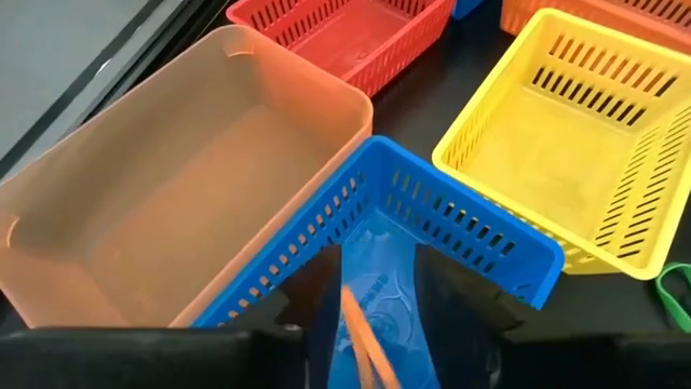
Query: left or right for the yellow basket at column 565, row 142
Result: right
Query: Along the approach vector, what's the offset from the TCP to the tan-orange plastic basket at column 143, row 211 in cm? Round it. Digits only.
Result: 12
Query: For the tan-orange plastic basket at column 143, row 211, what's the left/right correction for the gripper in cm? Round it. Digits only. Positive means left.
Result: 15
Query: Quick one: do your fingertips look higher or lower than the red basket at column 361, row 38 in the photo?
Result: lower
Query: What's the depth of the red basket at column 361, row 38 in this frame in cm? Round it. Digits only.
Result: 31
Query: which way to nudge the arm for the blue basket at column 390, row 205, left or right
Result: right
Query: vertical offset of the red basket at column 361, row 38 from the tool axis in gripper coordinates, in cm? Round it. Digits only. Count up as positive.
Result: 8
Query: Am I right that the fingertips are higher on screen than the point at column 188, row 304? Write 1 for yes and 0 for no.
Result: 1
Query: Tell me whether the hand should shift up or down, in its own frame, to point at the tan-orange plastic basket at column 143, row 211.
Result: down
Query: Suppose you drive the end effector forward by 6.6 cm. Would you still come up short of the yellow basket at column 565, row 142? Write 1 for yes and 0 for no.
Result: 1
